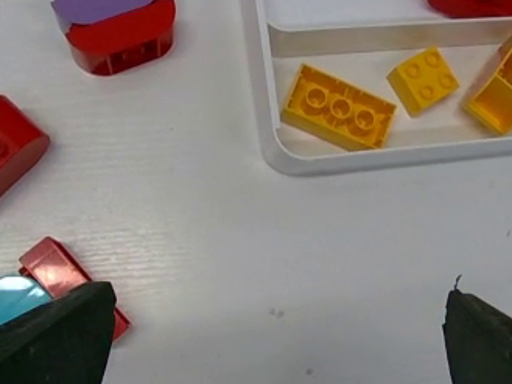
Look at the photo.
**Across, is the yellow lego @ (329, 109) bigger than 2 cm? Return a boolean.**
true

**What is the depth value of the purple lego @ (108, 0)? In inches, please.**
Around 13.1 in.

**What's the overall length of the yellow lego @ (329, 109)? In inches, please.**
Around 2.5 in, longest side.

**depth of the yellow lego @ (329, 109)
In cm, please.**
About 36.6 cm.

